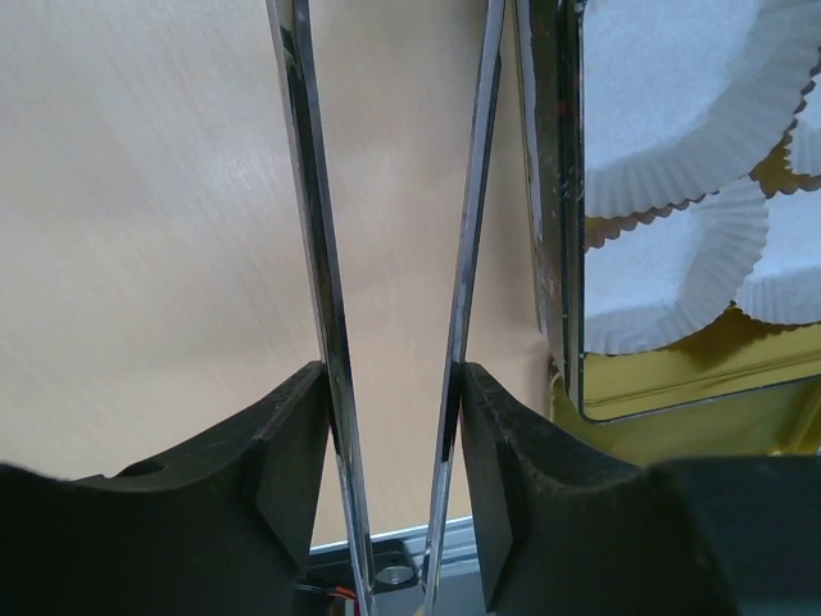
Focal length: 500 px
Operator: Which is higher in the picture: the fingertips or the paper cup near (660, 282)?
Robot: The paper cup near (660, 282)
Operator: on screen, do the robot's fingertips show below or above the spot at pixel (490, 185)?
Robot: Below
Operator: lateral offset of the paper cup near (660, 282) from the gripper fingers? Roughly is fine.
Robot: Right 11cm
